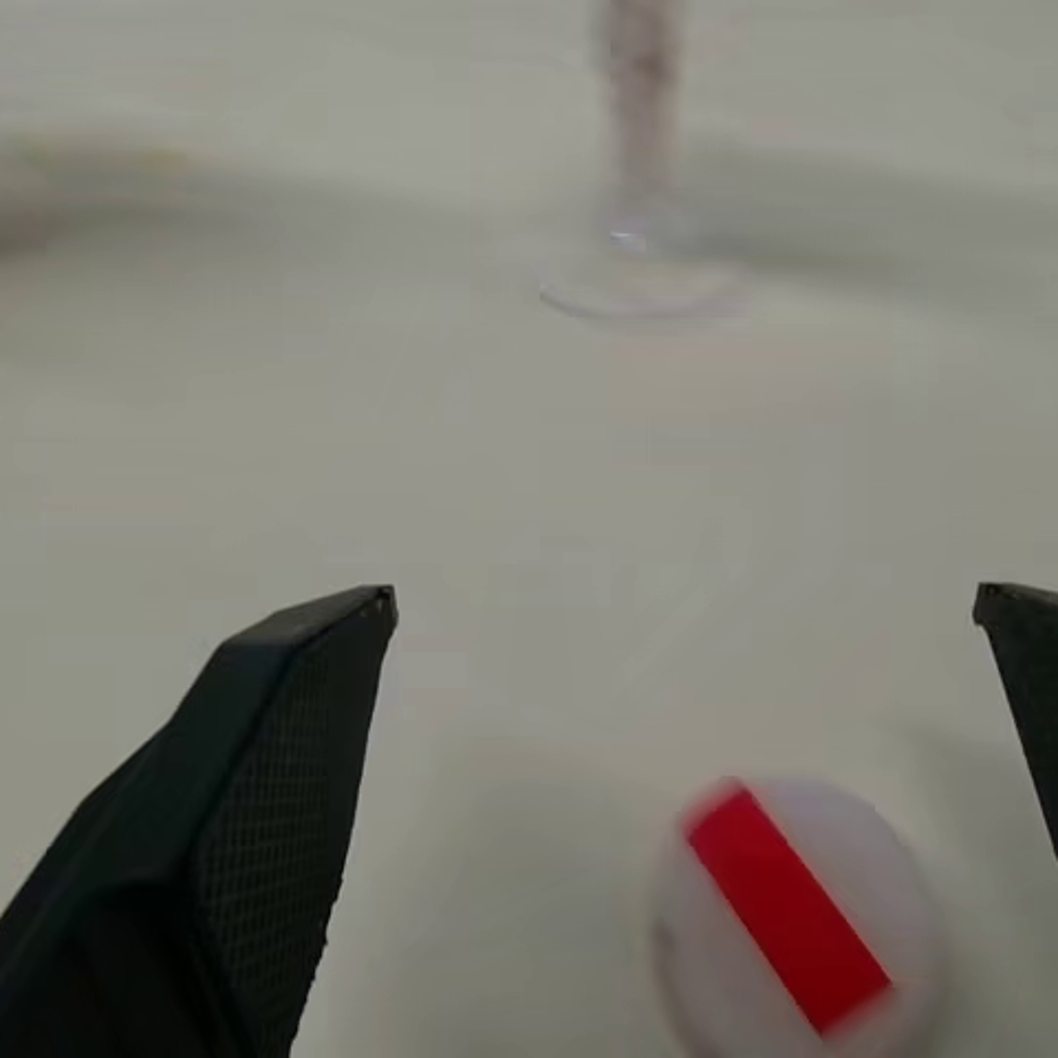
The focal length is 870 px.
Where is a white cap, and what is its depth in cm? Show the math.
Position in the image: (792, 913)
Edges: (655, 918), (937, 918)
Apparent size = 937 - 655 = 282 px
Actual size ≈ 3.8 cm
Distance from the camera = focal length * actual size / apparent size = 870 * 3.8 / 282 = 11.7 cm
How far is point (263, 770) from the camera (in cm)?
6.6
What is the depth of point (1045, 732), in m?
0.09
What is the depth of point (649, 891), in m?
0.12
